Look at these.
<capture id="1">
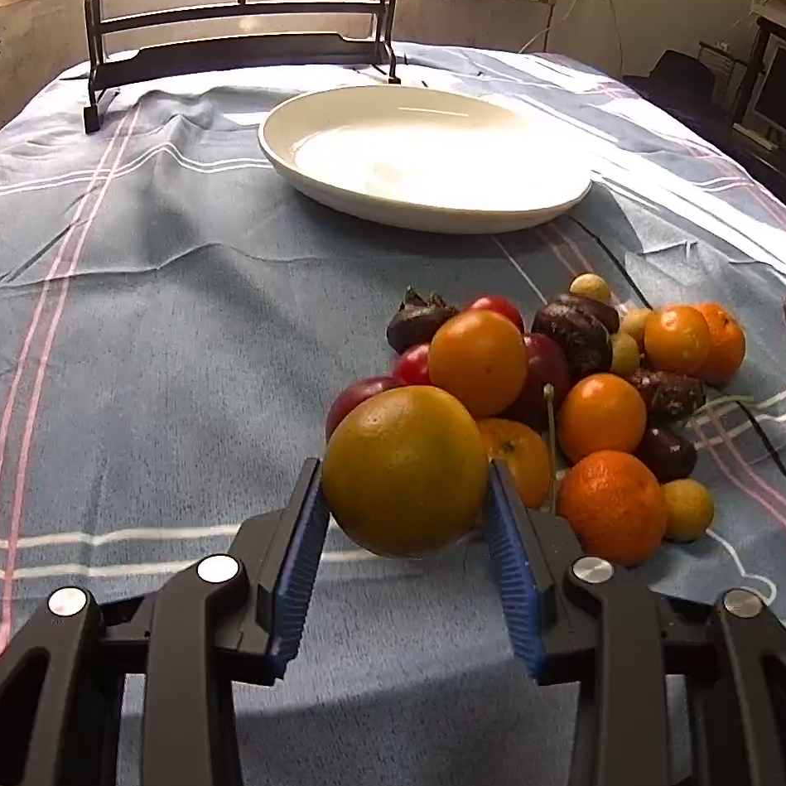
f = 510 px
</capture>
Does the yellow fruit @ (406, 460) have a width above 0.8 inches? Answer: yes
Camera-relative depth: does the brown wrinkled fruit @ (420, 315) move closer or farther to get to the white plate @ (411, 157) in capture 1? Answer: farther
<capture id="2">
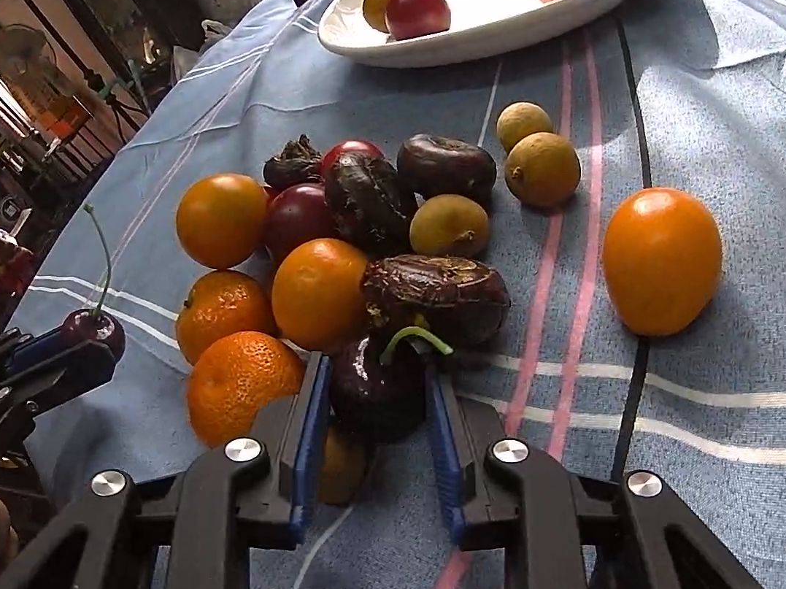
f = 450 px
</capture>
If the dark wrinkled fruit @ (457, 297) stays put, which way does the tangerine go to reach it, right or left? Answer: right
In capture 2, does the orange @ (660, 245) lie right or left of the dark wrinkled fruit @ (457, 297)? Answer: right
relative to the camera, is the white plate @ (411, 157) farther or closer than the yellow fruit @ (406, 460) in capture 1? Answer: farther
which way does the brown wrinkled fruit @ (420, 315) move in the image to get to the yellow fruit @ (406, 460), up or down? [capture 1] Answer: down
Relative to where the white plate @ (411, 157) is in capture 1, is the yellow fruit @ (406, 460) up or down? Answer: down
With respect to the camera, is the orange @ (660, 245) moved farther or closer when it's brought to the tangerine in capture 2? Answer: farther
